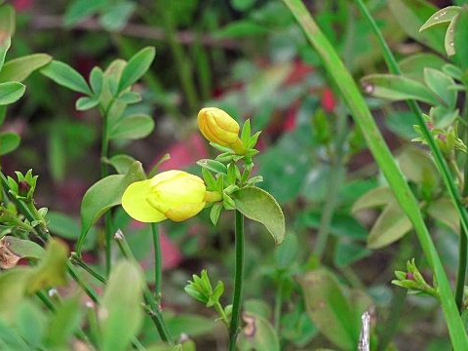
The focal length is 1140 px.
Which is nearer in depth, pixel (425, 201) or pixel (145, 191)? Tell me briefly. Pixel (145, 191), by the look of it.
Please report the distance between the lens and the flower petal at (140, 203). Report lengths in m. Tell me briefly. Around 0.236 m.
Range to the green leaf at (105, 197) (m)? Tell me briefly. Approximately 0.251 m.
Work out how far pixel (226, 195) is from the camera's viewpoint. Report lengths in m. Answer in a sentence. The camera is 0.230 m from pixel (226, 195).
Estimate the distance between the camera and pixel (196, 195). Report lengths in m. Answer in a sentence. The depth is 0.232 m.
